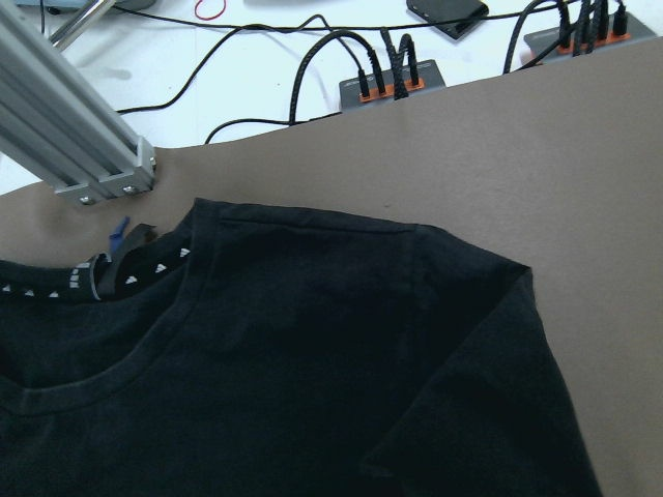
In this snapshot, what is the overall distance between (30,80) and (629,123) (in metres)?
0.34

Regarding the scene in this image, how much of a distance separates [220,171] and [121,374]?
14.6cm

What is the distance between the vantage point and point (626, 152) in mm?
284

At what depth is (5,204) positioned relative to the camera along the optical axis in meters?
0.36

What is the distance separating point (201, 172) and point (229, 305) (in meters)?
0.10

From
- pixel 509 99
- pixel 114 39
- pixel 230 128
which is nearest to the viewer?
pixel 509 99

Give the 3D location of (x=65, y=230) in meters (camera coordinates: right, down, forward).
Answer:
(-0.190, -0.012, 0.341)

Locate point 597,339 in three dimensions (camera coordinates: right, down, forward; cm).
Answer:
(13.6, 4.8, 24.7)

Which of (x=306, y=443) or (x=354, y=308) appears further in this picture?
(x=354, y=308)

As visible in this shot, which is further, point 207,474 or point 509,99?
point 509,99

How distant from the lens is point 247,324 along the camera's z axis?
282 mm

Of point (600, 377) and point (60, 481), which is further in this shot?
point (60, 481)

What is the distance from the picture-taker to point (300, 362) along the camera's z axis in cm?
26.7

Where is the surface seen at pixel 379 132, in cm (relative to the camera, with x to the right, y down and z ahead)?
(3.2, -7.8, 32.4)

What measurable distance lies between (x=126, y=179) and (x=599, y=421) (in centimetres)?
31.1

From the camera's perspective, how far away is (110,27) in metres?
0.59

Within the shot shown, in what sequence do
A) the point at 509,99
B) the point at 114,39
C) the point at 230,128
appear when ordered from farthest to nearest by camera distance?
the point at 114,39
the point at 230,128
the point at 509,99

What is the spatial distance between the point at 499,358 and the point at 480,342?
0.040 feet

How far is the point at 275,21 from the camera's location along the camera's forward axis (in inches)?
21.28

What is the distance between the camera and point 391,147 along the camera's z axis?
31.7 centimetres

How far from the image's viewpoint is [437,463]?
0.751 ft

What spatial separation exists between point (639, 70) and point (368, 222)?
7.87 inches

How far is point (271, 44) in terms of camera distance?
0.53 metres
